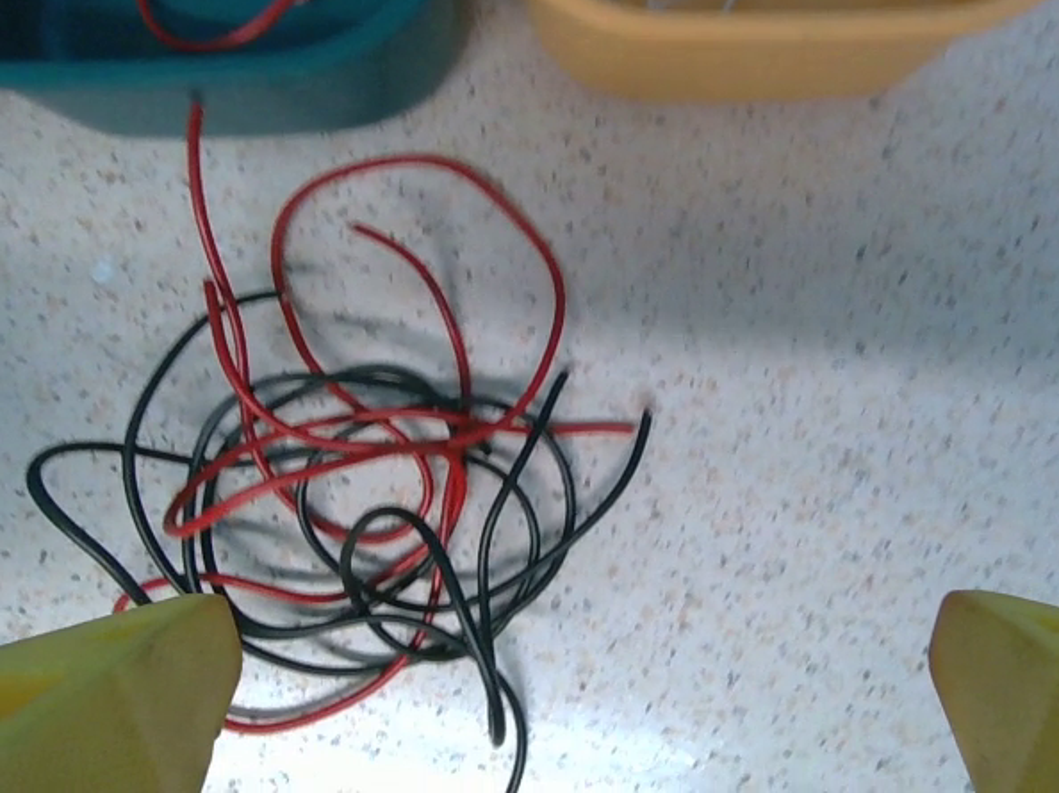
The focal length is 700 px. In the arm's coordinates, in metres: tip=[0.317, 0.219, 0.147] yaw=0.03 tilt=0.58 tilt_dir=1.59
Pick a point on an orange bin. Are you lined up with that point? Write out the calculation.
Orange bin: pixel (842, 31)
Where the gripper would land: (577, 532)
Offset right in the picture ≈ 0.066 m
Offset up in the picture ≈ 0.127 m
Picture right, in the arm's axes = (cos(yaw), sin(yaw)) = (cos(0.03), sin(0.03)) = (1.000, 0.030)
Picture up, in the arm's axes = (-sin(yaw), cos(yaw)) = (-0.030, 1.000)
Move = offset right × picture right + offset up × picture up = 0.066 × (1.000, 0.030) + 0.127 × (-0.030, 1.000) = (0.062, 0.129) m
New position = tip + move = (0.317, 0.219) + (0.062, 0.129) = (0.379, 0.348) m
Distance to move = √(0.062² + 0.129²) = 0.143 m
Lined up (within 0.02 m)? 0.143 ≥ 0.02, so no
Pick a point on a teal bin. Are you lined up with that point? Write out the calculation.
Teal bin: pixel (353, 54)
Where the gripper would land: (577, 532)
Offset right in the picture ≈ -0.054 m
Offset up in the picture ≈ 0.122 m
Picture right, in the arm's axes = (cos(yaw), sin(yaw)) = (cos(0.03), sin(0.03)) = (1.000, 0.030)
Picture up, in the arm's axes = (-sin(yaw), cos(yaw)) = (-0.030, 1.000)
Move = offset right × picture right + offset up × picture up = -0.054 × (1.000, 0.030) + 0.122 × (-0.030, 1.000) = (-0.058, 0.120) m
New position = tip + move = (0.317, 0.219) + (-0.058, 0.120) = (0.259, 0.339) m
Distance to move = √((-0.058)² + 0.120²) = 0.133 m
Lined up (within 0.02 m)? 0.133 ≥ 0.02, so no
